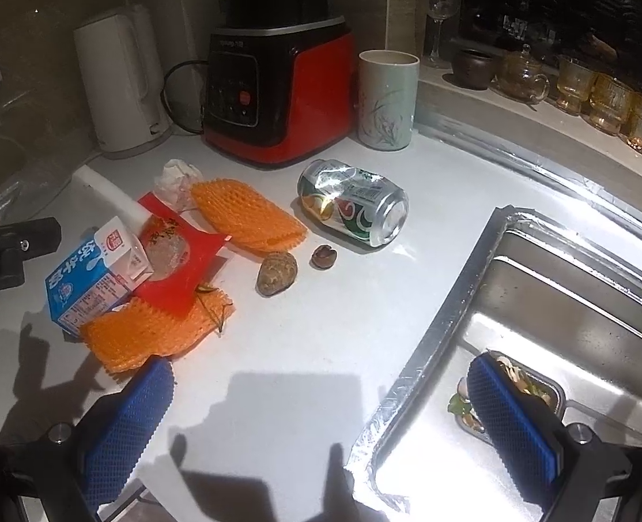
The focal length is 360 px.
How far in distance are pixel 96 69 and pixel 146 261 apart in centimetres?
37.7

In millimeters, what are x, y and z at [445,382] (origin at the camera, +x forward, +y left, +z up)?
(446, -171, -167)

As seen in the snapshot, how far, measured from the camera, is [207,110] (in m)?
0.487

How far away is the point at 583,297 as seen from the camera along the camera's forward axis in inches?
15.49

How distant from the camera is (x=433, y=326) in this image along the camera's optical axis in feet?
0.979

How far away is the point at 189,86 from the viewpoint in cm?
52.2

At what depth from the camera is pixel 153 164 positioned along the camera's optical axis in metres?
0.505

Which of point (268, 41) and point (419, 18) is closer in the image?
point (268, 41)

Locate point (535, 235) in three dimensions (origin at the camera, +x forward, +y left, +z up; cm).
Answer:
(40.6, -28.2, 3.3)

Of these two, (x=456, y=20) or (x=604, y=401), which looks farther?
(x=456, y=20)

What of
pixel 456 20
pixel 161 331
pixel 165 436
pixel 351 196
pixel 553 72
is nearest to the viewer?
pixel 165 436

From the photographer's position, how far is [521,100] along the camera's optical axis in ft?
1.498

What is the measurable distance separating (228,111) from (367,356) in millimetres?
368

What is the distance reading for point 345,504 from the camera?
200 mm

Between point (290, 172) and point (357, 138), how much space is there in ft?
0.446

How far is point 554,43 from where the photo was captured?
0.423m

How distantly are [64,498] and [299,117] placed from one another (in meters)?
0.455

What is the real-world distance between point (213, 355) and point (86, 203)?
0.209 meters

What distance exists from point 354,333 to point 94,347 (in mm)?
215

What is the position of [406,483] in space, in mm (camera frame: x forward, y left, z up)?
(335, -96, -250)

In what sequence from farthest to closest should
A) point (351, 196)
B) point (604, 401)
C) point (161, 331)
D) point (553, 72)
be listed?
1. point (553, 72)
2. point (604, 401)
3. point (351, 196)
4. point (161, 331)

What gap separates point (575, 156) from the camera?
40.0cm
